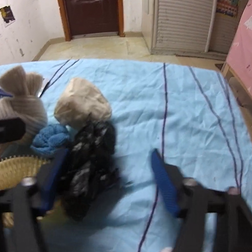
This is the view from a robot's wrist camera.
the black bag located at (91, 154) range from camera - 0.10 m
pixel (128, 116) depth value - 0.17 m
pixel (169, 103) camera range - 0.18 m
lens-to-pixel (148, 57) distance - 1.68 m
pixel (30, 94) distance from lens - 0.13 m
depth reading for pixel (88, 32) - 2.03 m
